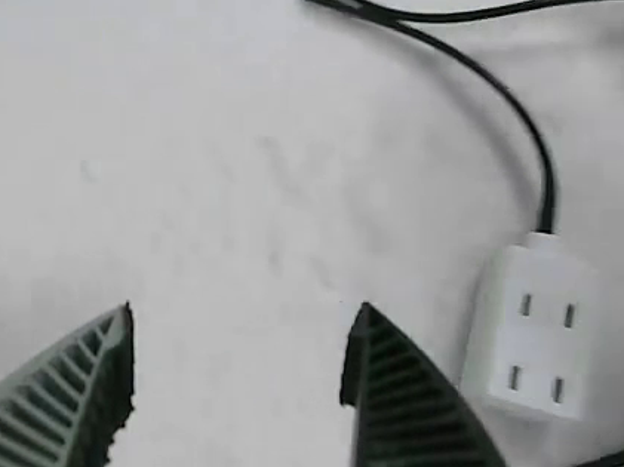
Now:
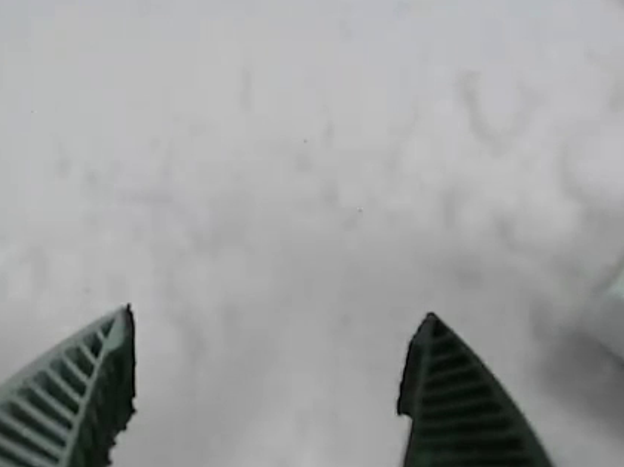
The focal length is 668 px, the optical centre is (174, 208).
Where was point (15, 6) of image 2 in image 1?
out of view
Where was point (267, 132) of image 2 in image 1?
[110, 219]
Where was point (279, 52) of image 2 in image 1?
[101, 133]
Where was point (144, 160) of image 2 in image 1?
[13, 271]
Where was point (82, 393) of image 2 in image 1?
on the gripper
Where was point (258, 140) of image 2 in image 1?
[105, 228]
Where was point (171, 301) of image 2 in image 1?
hidden
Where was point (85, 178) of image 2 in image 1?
out of view
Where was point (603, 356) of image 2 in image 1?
hidden
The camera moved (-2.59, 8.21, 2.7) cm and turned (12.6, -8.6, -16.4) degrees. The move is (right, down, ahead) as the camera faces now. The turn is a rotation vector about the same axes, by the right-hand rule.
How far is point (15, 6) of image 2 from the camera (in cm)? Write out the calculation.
Same point in image 1: out of view, so can't triangulate
Estimated depth ≈ 28.1 cm
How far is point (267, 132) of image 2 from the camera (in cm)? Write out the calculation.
Same point in image 1: (110, 219)
Lens distortion: small
Corrected for the turn = (110, 219) rotated by (-12.6, 8.6, 16.4) degrees = (187, 362)
Disparity in y = 362 - 132 = 230 px
Pixels from centre = 362 - 208 = 154 px
Depth = (focal length × move down - pixels from centre × move ahead) / disparity = (668 × 8.21 - 154 × 2.7) / 230 = (5484.28 - 415.8) / 230 = 5068.48 / 230 = 22.0 cm
